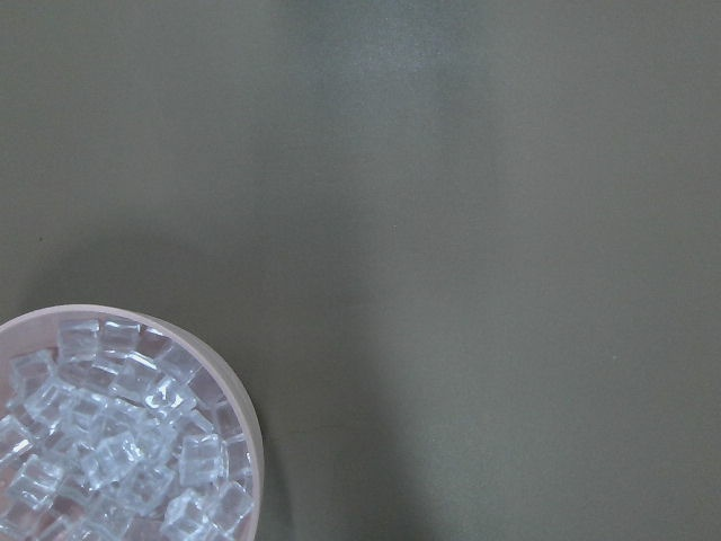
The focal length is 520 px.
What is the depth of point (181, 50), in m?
0.380
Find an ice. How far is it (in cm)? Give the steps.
Position in the image: (204, 462)
Edge pixels: (200, 435), (204, 482)
Apparent size = sqrt((204 - 200)**2 + (482 - 435)**2) = 47 px
Physical size ~ 2.9 cm
Distance from the camera = focal length * physical size / apparent size = 520 * 2.9 / 47 = 32.1 cm
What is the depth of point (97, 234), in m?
0.386
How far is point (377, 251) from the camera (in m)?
0.370
